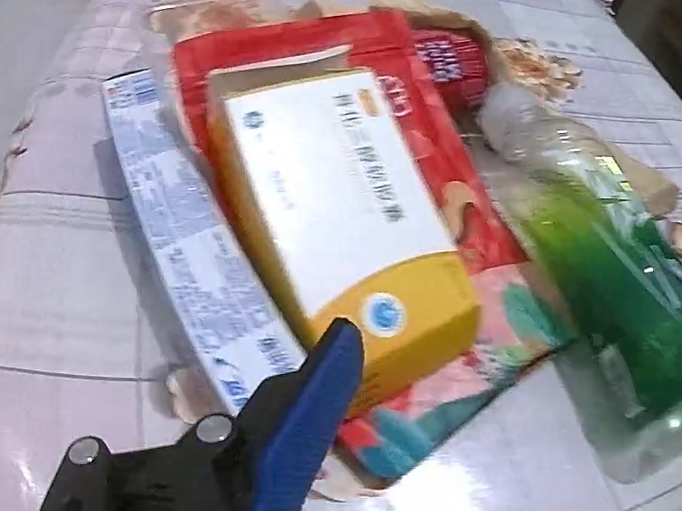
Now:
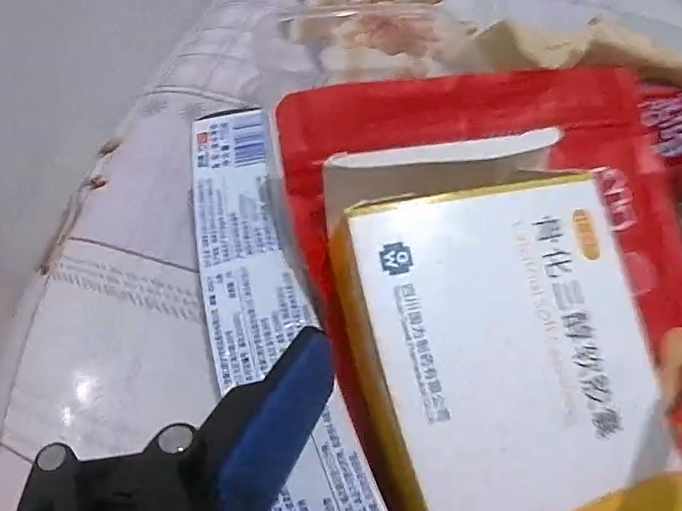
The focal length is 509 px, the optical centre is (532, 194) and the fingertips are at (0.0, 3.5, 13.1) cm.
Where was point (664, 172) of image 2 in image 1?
[432, 81]
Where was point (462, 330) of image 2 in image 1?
[296, 157]
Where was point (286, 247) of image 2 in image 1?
[181, 145]
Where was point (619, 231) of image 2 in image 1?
[400, 115]
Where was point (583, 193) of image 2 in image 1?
[364, 79]
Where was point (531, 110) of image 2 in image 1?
[333, 42]
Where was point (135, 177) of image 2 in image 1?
[49, 141]
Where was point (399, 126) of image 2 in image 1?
[248, 57]
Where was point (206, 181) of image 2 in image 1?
[119, 116]
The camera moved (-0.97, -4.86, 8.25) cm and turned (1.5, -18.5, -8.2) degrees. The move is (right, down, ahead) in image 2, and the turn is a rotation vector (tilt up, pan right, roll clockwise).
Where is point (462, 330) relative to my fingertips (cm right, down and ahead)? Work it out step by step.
In image 1: (296, 157)
Lens distortion: noticeable, but triangulation still works here
Without the rotation = (296, 157) rotated by (-1.5, 18.5, 8.2) degrees = (481, 154)
Shift in y = 154 − 330 = -176 px
Pixels from centre = 154 − 194 = -40 px
Depth = (focal length × move down − pixels from centre × move ahead) / shift = (509 × (-4.86) − (-40) × 8.25) / (-176) = (-2473.74 − (-330)) / (-176) = -2143.74 / (-176) = 12.2 cm
Right of the camera = (x − centre x) × depth / focal length = (462 − 532) × 12.2 / 509 = -1.7 cm
Down from the camera = (y − centre y) × depth / focal length = (330 − 194) × 12.2 / 509 = 3.3 cm
Offset = (right, down, depth) − fingertips = (-1.7, 3.3, 12.2) − (0.0, 3.5, 13.1) = (-1.7, -0.2, -0.9) cm
Between the fingers? yes
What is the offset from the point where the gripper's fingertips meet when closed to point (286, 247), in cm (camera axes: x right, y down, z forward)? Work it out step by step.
In image 1: (181, 145)
Lens distortion: too large to triangulate
Depth ≈ 14.0 cm
Right of the camera ≈ -7.4 cm
Down from the camera ≈ 1.6 cm
Offset = (right, down, depth) − fingertips = (-7.4, 1.6, 14.0) − (0.0, 3.5, 13.1) = (-7.4, -1.9, 0.9) cm
Between the fingers? no
